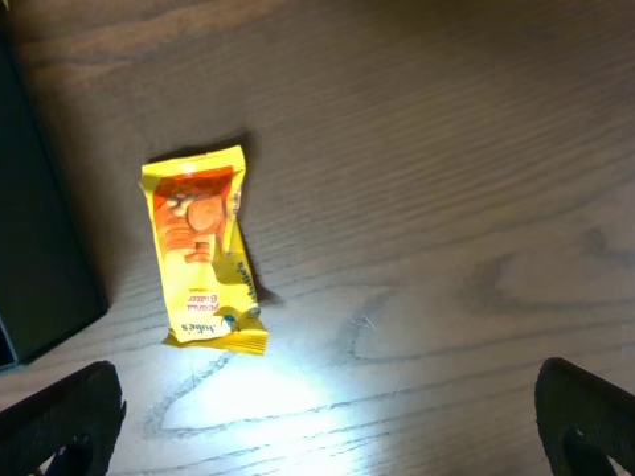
If the robot picked up the box at column 36, row 299, it would carry it to the yellow snack packet by moving it to the right in the frame.
In image terms, the vertical direction the box at column 36, row 299 must move to reach the yellow snack packet is up.
